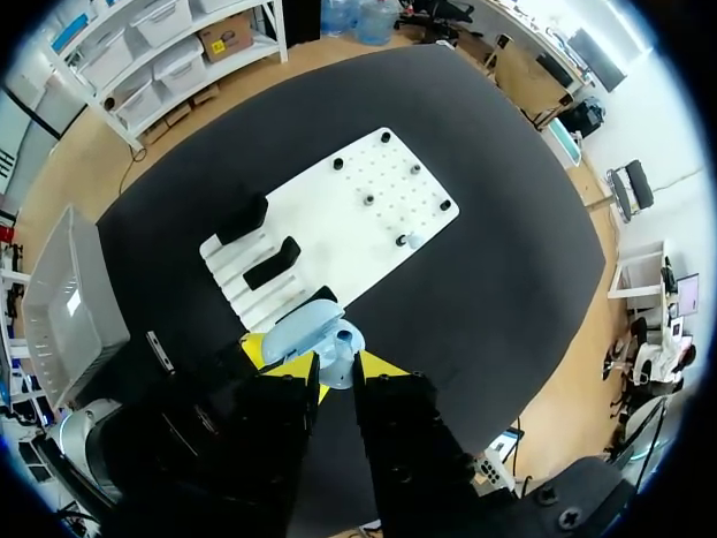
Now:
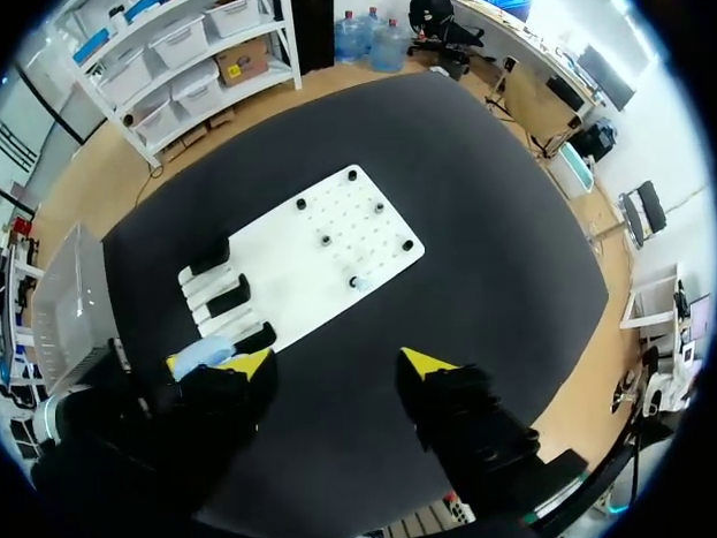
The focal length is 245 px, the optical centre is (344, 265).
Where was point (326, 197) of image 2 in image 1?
[362, 157]
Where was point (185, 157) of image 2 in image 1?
[170, 137]
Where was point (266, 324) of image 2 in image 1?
[323, 288]
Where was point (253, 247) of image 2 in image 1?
[287, 210]
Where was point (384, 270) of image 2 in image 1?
[426, 228]
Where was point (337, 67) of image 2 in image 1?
[323, 40]
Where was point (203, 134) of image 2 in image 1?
[187, 112]
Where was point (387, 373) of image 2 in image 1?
[435, 330]
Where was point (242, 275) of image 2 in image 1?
[289, 238]
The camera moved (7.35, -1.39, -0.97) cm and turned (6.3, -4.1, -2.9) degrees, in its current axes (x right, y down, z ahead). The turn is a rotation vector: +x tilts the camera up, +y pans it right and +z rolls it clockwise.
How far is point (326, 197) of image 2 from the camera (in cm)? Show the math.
Same point in image 1: (362, 157)
Lens distortion: too large to triangulate
Depth by eye ≈ 31.1 cm
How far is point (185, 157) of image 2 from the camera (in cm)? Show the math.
Same point in image 1: (170, 137)
Lens distortion: too large to triangulate
Depth by eye ≈ 123.4 cm
